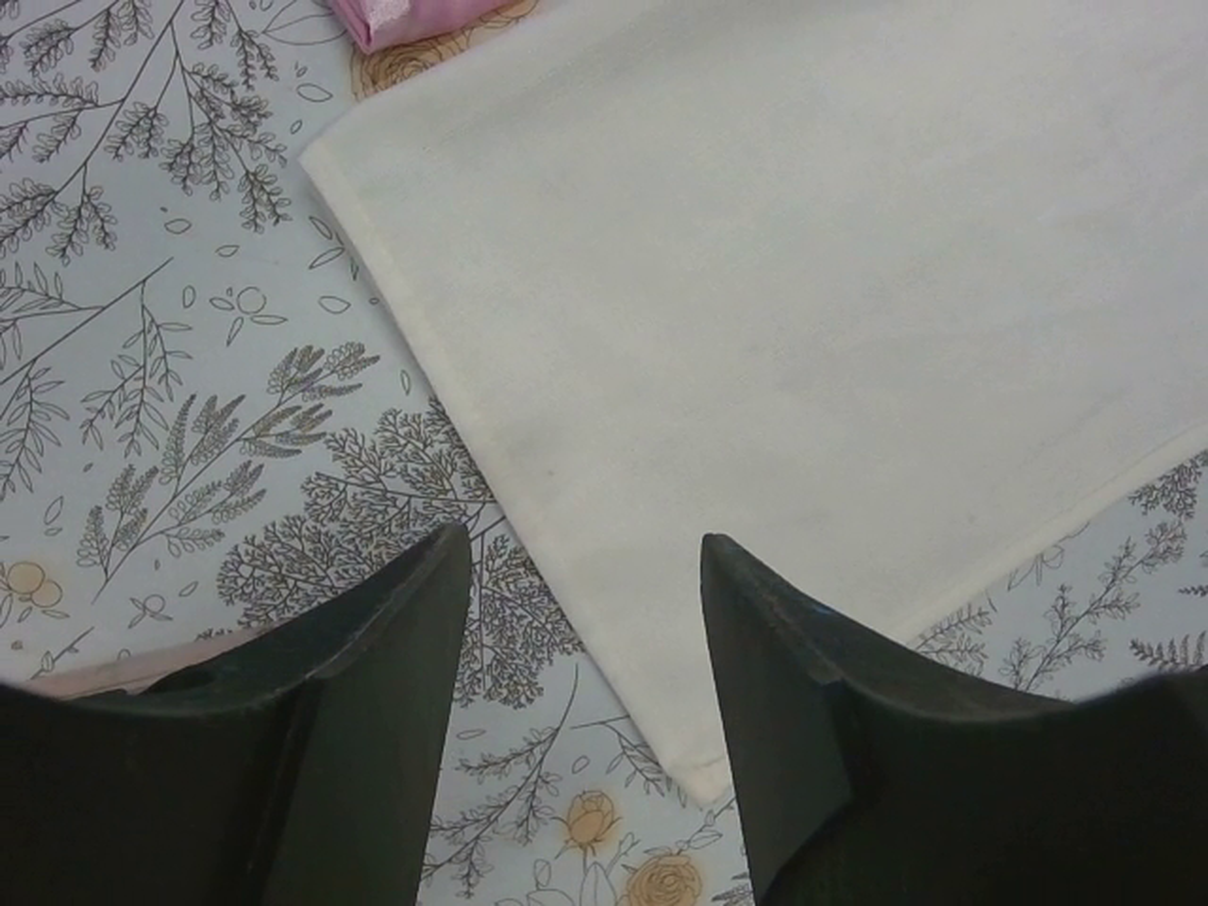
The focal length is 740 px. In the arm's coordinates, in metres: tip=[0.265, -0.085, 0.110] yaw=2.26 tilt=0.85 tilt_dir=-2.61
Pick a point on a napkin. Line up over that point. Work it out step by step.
Napkin: at (827, 284)
Going straight down, the gripper lands at: (536, 503)
Gap right in the image: about 0.099 m
Gap up in the image: about 0.073 m
Image right, in the arm's axes = (cos(yaw), sin(yaw)) = (cos(2.26), sin(2.26)) = (-0.636, 0.772)
Image up, in the arm's axes = (-sin(yaw), cos(yaw)) = (-0.772, -0.636)
Move = gap right * image right + gap up * image up = 0.099 * (-0.636, 0.772) + 0.073 * (-0.772, -0.636) = (-0.119, 0.030) m
Target = tip + move = (0.265, -0.085) + (-0.119, 0.030) = (0.146, -0.055) m
Length of the move = sqrt((-0.119)^2 + 0.030^2) = 0.123 m
Lined up to begin with (within 0.02 m)? 0.123 >= 0.02, so no
